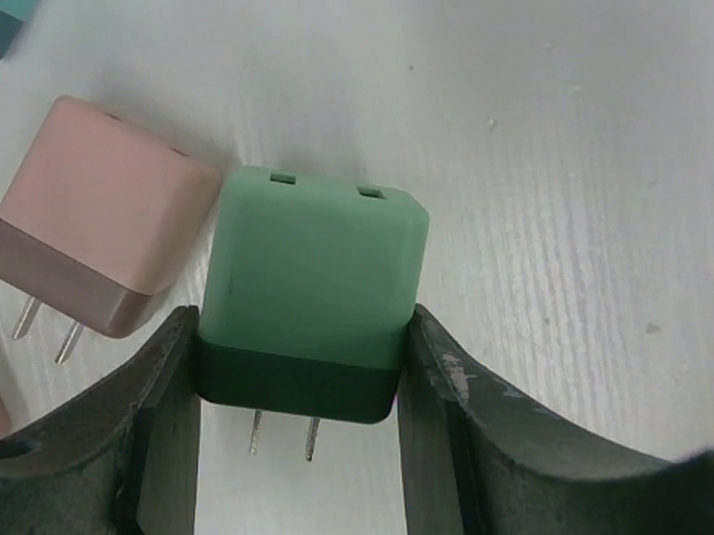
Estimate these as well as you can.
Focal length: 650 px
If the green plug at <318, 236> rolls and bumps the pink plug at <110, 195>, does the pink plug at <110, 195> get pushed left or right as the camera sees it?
Left
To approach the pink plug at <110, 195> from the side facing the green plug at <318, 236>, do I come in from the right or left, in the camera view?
Right
